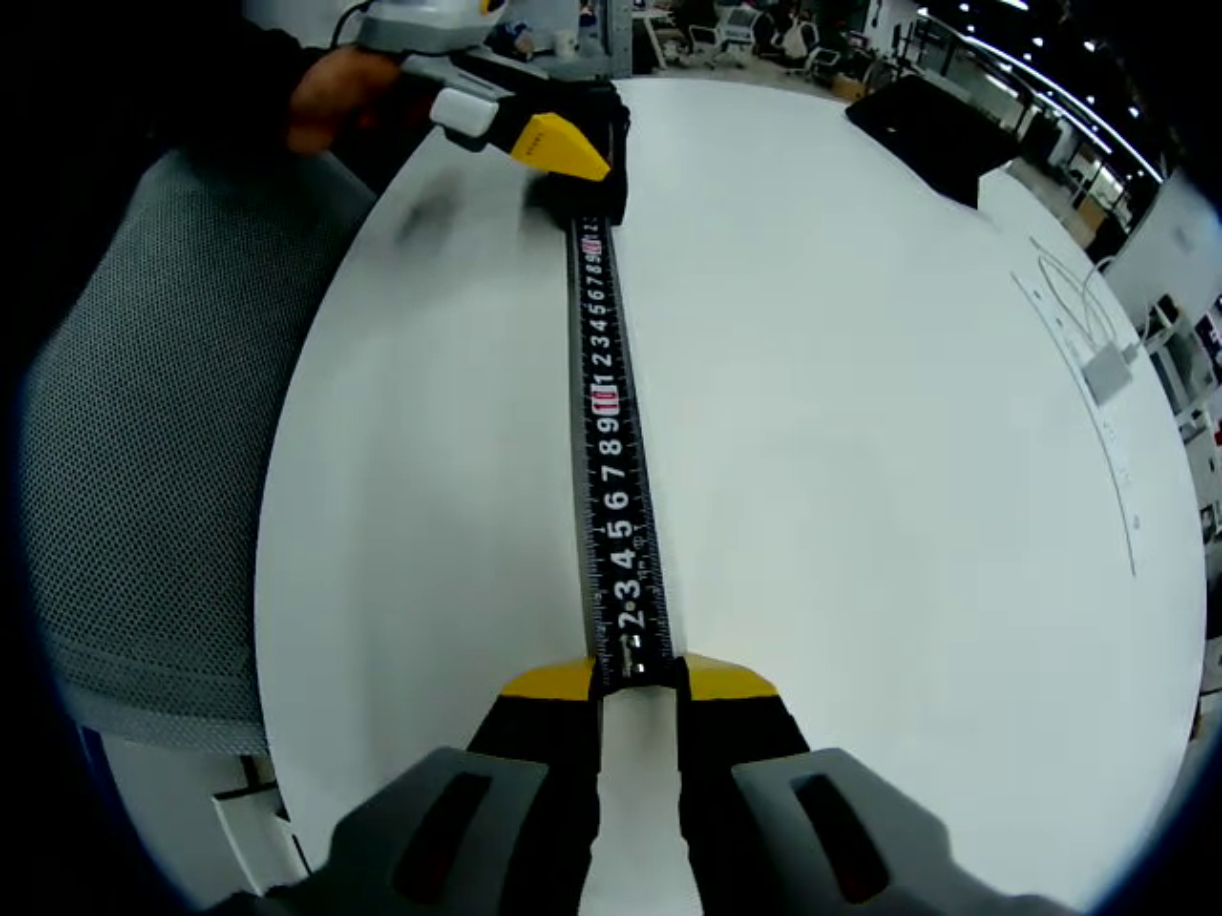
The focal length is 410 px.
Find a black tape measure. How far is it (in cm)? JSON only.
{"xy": [621, 567], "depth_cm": 12.4}
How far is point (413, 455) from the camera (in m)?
0.16
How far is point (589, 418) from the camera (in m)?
0.15
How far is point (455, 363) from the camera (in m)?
0.17
